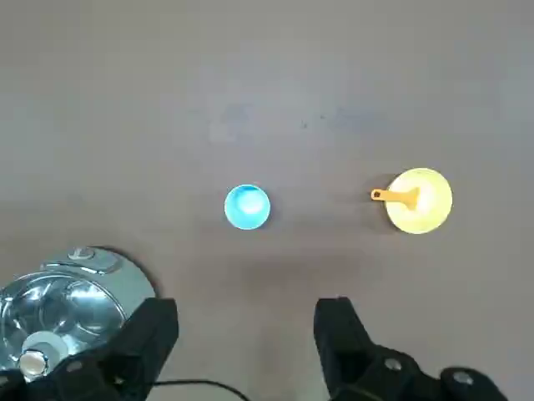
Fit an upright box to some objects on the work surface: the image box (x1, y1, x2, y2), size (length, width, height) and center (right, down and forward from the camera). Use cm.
- yellow bowl: [385, 168, 452, 234]; [12.0, 10.5, 3.8]; [28.2, 0.0, 60.0] cm
- blue cup: [224, 185, 270, 230]; [7.7, 7.6, 5.9]; [-3.3, 0.8, 59.6] cm

